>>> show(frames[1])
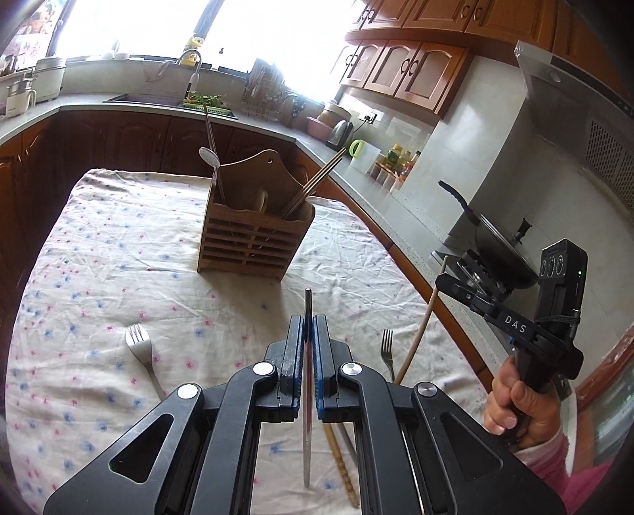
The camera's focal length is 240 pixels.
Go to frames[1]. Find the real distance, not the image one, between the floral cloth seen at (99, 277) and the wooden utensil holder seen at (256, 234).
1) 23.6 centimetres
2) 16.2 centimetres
1
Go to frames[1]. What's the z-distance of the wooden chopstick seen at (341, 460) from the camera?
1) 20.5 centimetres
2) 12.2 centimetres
1
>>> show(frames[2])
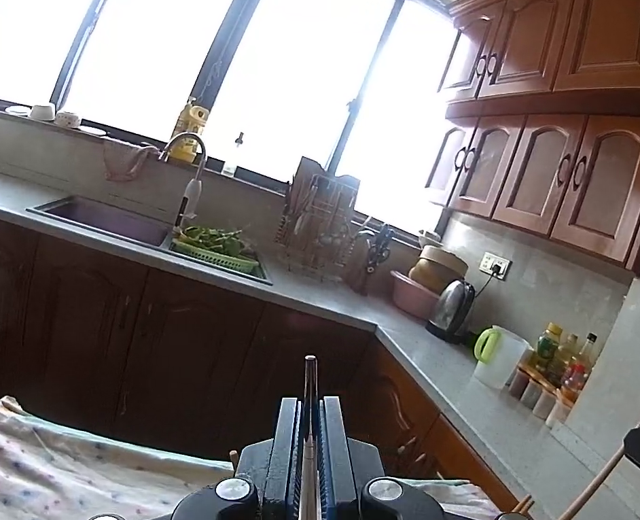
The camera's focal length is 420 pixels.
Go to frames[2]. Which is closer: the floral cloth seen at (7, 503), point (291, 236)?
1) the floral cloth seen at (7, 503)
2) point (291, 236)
1
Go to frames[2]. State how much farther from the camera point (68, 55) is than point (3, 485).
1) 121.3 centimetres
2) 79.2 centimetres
1
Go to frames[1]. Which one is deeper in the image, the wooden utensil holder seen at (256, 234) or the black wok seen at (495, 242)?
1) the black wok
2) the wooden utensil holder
1
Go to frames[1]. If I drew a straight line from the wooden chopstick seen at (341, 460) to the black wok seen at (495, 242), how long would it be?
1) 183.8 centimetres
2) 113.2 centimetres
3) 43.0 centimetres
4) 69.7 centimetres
4
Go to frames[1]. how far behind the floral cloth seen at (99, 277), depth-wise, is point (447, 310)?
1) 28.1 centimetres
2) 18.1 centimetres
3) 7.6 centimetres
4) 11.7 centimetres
1
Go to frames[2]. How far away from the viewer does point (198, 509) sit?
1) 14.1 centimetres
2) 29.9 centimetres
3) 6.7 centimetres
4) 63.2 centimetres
3
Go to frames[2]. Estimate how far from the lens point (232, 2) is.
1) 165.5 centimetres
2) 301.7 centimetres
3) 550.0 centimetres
1
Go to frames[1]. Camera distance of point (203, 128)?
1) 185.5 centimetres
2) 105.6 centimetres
2
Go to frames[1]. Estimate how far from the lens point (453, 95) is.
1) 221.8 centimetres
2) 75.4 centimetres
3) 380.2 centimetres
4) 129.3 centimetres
2
